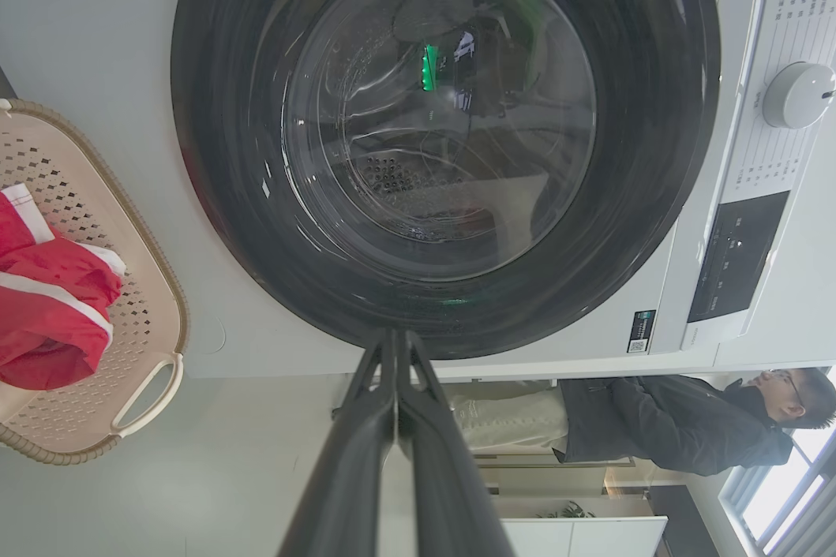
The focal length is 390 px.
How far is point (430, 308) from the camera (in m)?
0.429
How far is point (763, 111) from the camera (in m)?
0.319
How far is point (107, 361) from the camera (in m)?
0.406
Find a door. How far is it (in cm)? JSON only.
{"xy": [441, 158], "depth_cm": 40.1}
